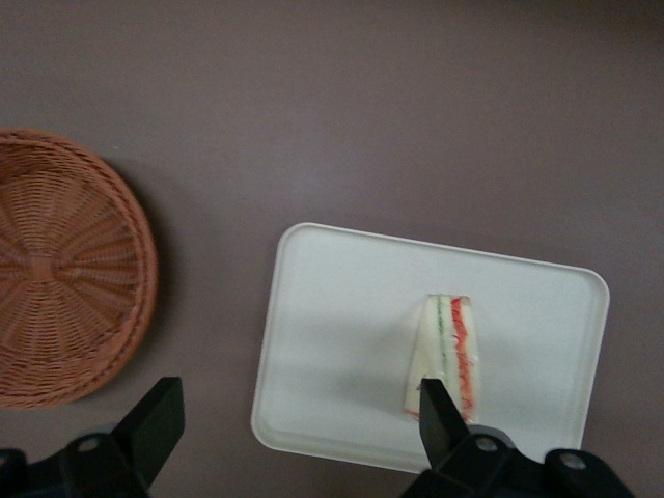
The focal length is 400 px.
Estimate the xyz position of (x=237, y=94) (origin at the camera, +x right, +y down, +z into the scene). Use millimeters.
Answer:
(-112, -182, 457)

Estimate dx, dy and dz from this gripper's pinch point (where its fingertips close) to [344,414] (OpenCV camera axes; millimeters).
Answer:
(24, 133, 301)

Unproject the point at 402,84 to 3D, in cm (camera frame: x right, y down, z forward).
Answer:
(7.6, -19.2, 45.3)

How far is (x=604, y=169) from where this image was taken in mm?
451

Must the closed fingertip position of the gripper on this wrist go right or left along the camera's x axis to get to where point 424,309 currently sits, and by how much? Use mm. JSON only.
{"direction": "right", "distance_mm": 115}

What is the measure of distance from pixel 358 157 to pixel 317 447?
0.34m

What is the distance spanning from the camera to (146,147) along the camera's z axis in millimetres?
461

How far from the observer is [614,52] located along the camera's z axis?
0.45 metres

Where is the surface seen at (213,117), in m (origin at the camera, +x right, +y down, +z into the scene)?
(-0.139, -0.156, 0.459)

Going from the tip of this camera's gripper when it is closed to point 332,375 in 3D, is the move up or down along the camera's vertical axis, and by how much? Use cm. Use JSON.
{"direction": "down", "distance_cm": 8.7}

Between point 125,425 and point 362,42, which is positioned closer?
point 125,425

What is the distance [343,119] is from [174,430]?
1.270ft

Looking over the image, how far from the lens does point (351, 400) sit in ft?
1.52

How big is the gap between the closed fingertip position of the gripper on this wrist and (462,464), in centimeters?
8.0

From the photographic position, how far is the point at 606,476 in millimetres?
91

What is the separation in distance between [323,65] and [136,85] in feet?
0.71

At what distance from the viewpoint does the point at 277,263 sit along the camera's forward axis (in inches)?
18.04

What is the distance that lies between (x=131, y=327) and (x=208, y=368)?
4.00 inches

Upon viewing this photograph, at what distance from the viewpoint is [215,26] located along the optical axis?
0.46 m

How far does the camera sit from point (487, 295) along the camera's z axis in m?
0.46

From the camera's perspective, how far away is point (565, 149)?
45.1cm

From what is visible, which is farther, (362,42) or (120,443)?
(362,42)

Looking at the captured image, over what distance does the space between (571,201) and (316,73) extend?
1.058ft

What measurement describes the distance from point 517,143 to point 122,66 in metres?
0.46
